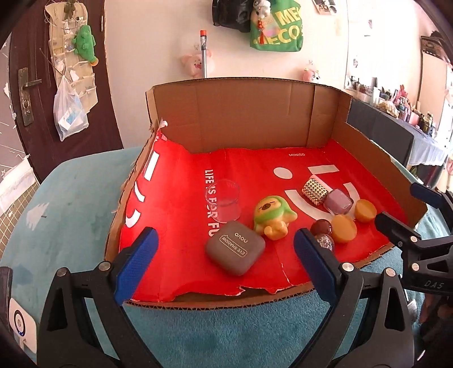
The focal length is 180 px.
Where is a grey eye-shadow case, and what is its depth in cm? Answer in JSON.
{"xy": [235, 252], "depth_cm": 15.0}
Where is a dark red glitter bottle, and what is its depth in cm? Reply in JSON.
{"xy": [321, 233], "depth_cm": 15.3}
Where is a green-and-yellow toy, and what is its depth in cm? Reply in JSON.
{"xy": [273, 216], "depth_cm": 16.1}
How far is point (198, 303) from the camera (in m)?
0.099
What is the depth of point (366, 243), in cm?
15.7
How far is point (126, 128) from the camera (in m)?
1.160
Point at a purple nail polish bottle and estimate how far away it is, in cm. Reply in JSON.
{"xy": [338, 201], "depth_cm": 19.2}
